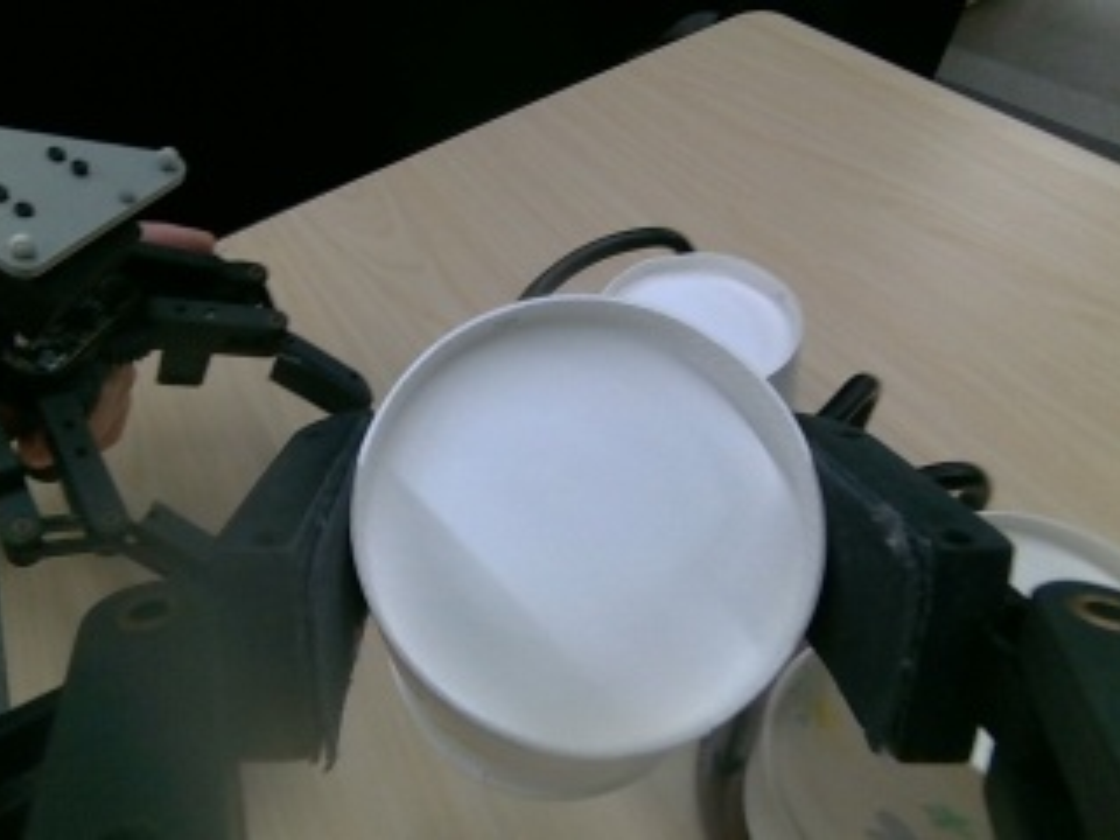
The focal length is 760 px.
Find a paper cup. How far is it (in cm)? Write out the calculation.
Location: (586, 498)
Edges: (480, 320), (690, 740)
Span in the image = sqrt((690 - 480)^2 + (740 - 320)^2) = 470 px
Actual span ≈ 5.0 cm
Depth = focal length * actual span / span in the image = 760 * 5.0 / 470 = 8.1 cm
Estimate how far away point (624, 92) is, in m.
0.526
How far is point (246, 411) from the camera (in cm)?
39.1
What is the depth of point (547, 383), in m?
0.088
